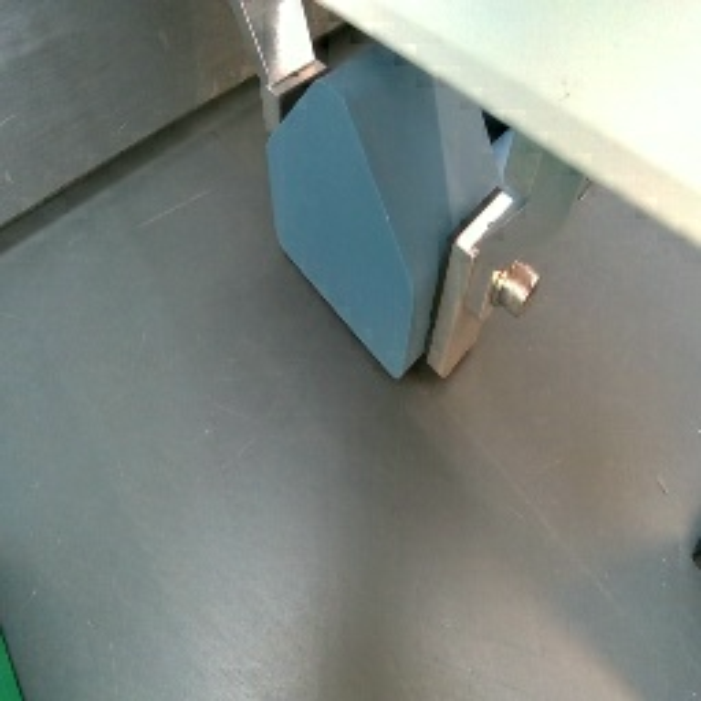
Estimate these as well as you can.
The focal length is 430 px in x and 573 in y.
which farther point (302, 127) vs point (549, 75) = point (302, 127)
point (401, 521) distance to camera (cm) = 11.9
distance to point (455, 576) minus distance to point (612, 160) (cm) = 5.1
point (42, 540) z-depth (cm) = 11.7
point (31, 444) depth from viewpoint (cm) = 12.9
